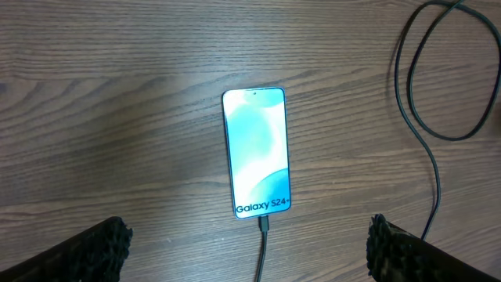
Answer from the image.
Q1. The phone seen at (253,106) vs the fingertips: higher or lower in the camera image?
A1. higher

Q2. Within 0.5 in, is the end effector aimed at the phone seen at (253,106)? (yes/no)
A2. no

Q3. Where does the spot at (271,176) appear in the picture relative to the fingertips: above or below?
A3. above

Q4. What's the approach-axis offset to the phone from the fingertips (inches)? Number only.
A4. 8.5

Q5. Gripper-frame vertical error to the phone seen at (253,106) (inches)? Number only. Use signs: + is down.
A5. 0.9

